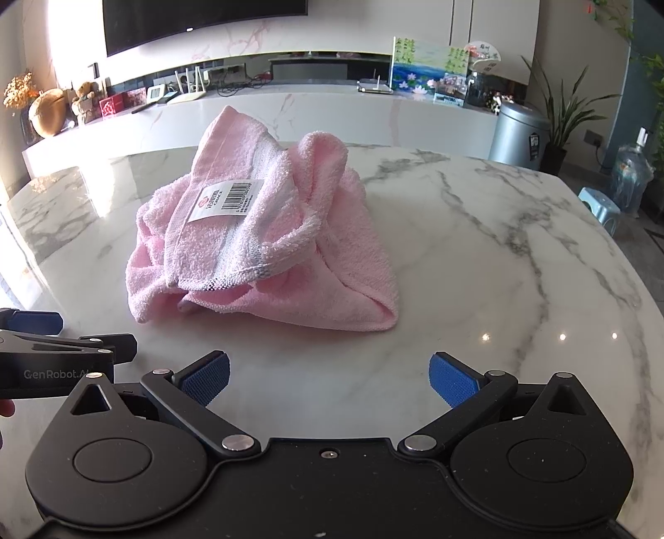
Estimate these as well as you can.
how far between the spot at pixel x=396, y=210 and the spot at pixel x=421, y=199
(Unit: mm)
A string stretched from the spot at pixel x=396, y=210 to the spot at pixel x=421, y=199 would measure 43 mm.
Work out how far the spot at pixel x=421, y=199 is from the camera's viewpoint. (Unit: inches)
The camera sees the spot at pixel x=421, y=199 at a depth of 13.1 in.
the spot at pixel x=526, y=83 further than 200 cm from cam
no
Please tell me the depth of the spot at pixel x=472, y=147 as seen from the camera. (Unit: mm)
The spot at pixel x=472, y=147 has a depth from the camera of 1308 mm.
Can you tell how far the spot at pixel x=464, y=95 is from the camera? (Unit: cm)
From the lens, the spot at pixel x=464, y=95 is about 120.2 cm away.
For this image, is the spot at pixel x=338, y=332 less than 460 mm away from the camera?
yes
